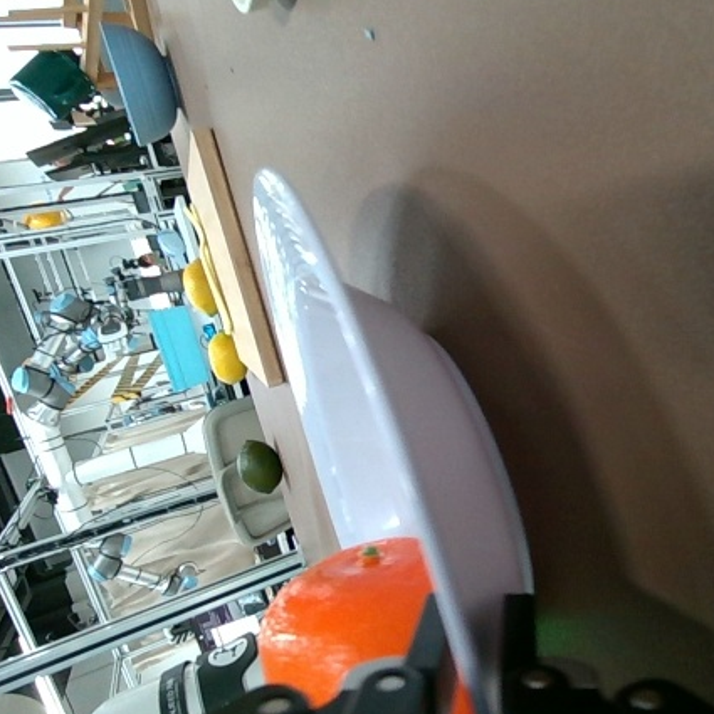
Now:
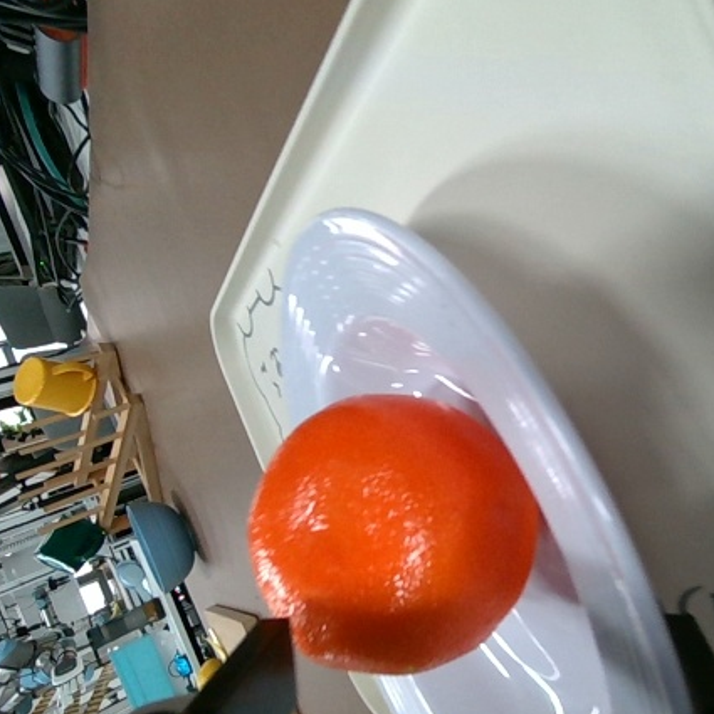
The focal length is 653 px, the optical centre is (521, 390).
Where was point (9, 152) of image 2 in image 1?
out of view
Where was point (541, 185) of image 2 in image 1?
out of view
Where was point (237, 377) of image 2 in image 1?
out of view
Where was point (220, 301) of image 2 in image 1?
out of view
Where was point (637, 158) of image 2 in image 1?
out of view
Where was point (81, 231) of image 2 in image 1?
out of view
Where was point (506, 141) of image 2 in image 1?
out of view
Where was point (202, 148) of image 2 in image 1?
out of view
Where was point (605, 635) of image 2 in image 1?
moved
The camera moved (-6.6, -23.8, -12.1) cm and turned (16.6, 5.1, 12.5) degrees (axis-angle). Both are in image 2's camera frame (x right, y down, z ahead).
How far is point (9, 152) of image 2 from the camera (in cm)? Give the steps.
In image 1: out of view, so can't triangulate
Depth by eye ≈ 75.5 cm
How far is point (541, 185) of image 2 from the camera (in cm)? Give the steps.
In image 1: out of view, so can't triangulate
Depth by eye ≈ 16.1 cm
